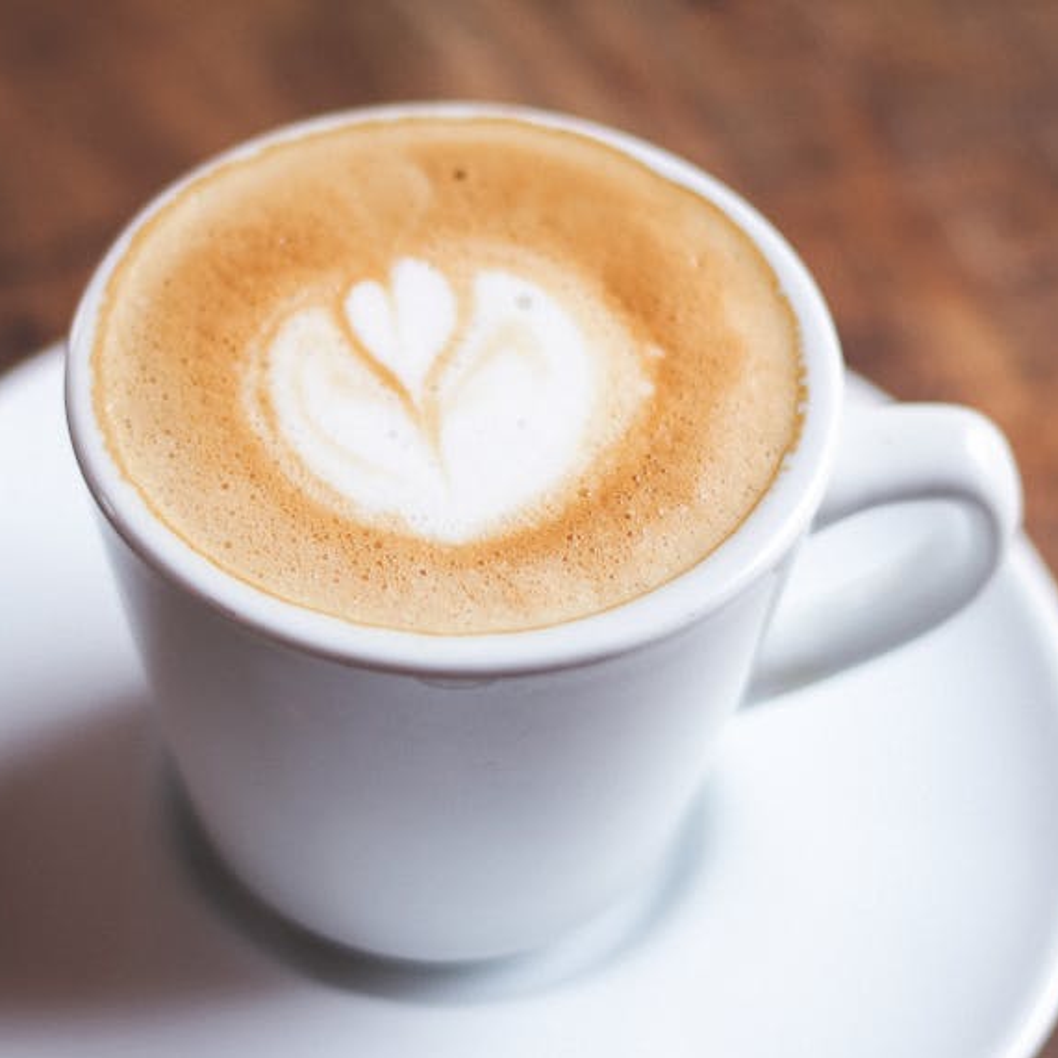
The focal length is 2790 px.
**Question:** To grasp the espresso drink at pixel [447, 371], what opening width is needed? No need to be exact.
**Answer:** 8 centimetres

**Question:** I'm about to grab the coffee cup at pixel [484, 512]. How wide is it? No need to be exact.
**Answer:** 9 centimetres

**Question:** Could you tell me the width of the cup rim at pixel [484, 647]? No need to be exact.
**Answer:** 8 centimetres

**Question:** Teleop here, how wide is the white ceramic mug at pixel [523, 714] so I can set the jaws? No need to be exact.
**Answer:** 9 centimetres

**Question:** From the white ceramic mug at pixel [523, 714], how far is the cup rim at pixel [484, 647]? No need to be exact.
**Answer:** 1 centimetre

